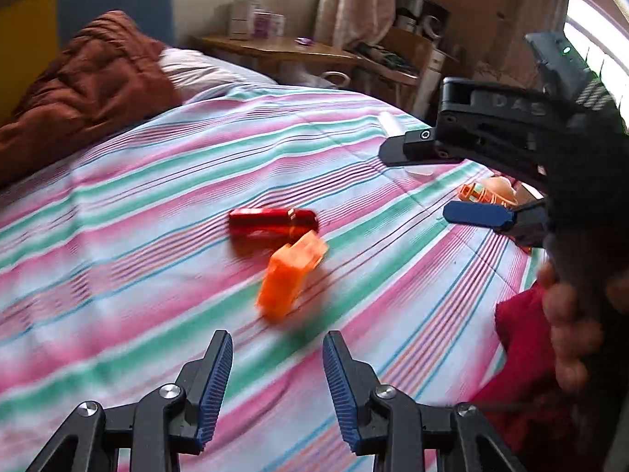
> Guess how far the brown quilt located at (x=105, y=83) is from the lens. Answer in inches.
11.5
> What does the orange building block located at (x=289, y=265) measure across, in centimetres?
2.4
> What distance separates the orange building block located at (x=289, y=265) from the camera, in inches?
6.3
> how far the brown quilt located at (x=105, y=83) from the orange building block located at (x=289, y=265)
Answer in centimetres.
38.8
